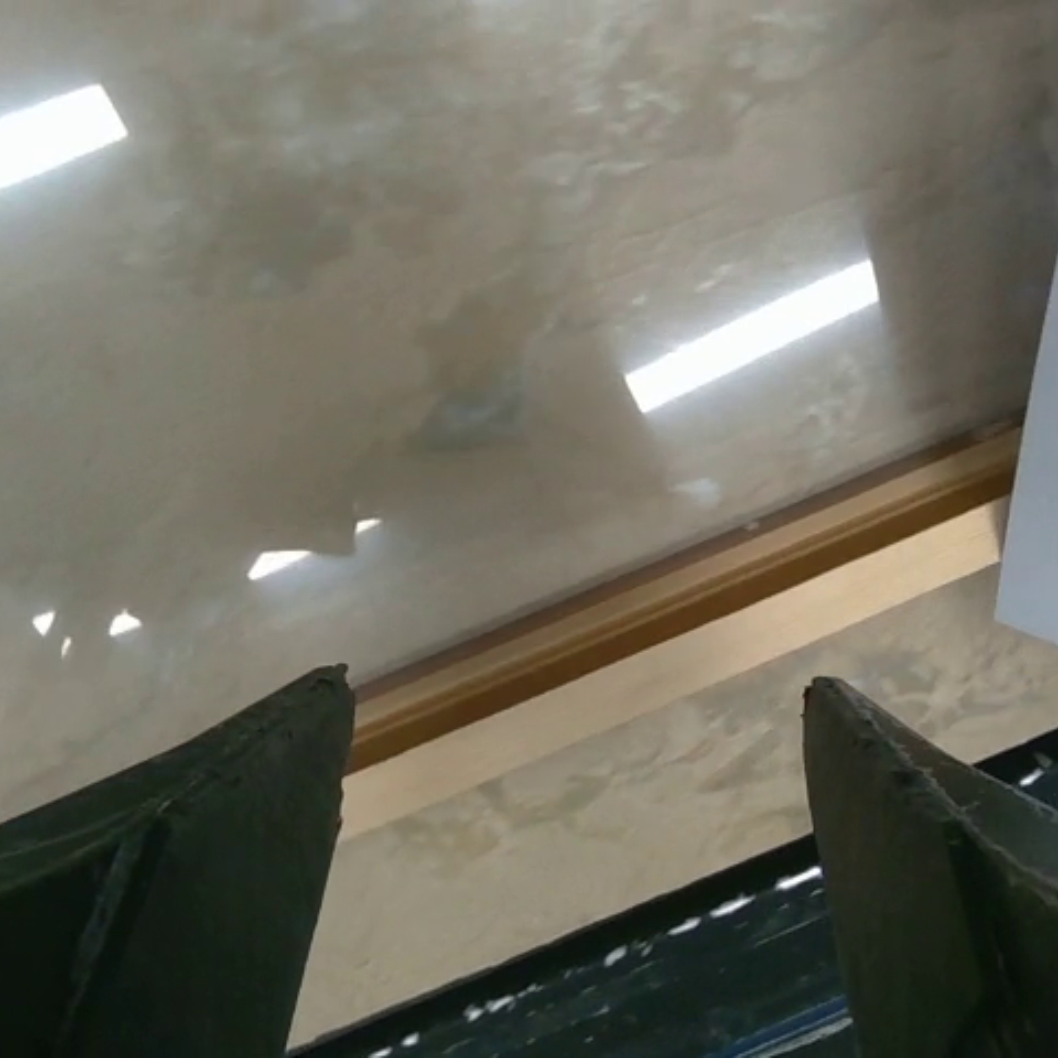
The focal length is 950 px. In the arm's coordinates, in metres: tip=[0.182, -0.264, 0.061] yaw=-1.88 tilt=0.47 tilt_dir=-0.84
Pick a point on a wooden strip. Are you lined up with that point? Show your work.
Wooden strip: pixel (598, 633)
Going straight down, the gripper lands at: (529, 562)
Gap right in the picture ≈ 0.014 m
Gap up in the picture ≈ -0.018 m
Picture right, in the arm's axes = (cos(yaw), sin(yaw)) = (cos(-1.88), sin(-1.88)) = (-0.304, -0.953)
Picture up, in the arm's axes = (-sin(yaw), cos(yaw)) = (0.953, -0.304)
Move = gap right × picture right + gap up × picture up = 0.014 × (-0.304, -0.953) + (-0.018) × (0.953, -0.304) = (-0.021, -0.008) m
Goal = tip + move = (0.182, -0.264) + (-0.021, -0.008) = (0.161, -0.272) m
Distance to move = √((-0.021)² + (-0.008)²) = 0.022 m
Lined up (within 0.02 m)? 0.022 ≥ 0.02, so no
